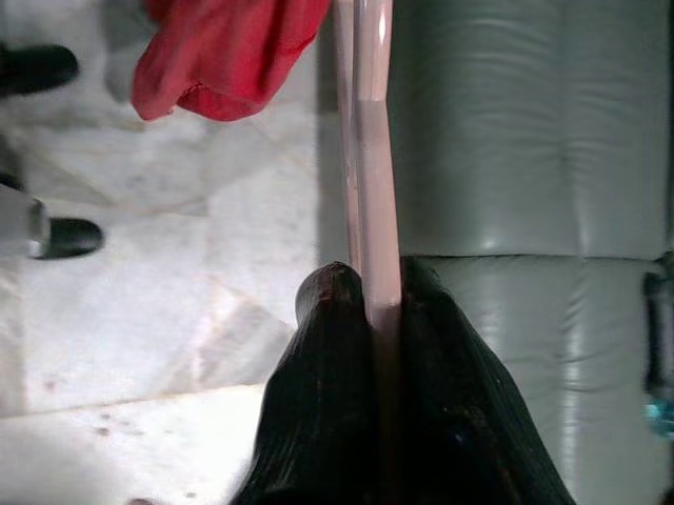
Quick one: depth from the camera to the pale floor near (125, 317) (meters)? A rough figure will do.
Estimated at 0.70 m.

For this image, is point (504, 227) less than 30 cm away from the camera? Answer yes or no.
no

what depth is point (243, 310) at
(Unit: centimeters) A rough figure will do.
Around 79 cm.

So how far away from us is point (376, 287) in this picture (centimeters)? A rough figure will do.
7 cm from the camera.

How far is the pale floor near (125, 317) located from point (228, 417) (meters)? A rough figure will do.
Close to 0.26 m.

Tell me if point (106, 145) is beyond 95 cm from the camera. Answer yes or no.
no

